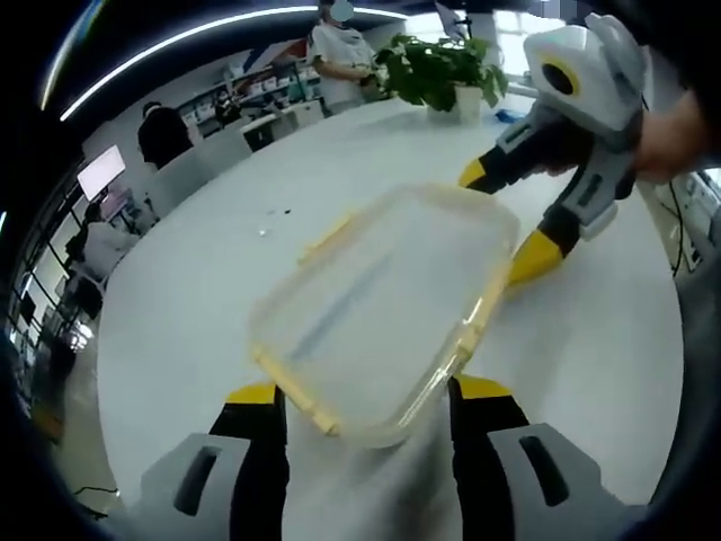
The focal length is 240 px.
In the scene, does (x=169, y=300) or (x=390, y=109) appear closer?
(x=169, y=300)

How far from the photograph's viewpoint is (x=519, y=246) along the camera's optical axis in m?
0.21

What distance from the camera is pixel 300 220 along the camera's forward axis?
0.32 meters

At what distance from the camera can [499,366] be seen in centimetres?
14.2

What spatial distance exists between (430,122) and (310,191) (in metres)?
0.46

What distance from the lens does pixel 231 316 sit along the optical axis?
0.22 metres

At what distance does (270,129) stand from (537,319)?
3574mm

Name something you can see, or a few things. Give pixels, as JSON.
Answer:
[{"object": "container", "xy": [382, 310]}]

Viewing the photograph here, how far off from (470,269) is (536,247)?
6.5 centimetres

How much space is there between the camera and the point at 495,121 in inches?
22.03

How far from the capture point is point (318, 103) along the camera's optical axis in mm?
2435

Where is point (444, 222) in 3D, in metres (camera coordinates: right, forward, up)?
(0.069, 0.203, 0.043)

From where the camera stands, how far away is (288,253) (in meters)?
0.28

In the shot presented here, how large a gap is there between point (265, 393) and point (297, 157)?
1.972 feet

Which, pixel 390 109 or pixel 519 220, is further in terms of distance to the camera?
pixel 390 109

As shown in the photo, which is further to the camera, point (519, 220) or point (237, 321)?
point (519, 220)

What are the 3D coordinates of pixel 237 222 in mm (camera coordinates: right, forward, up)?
(-230, 373, 85)

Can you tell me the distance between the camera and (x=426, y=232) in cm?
20.5
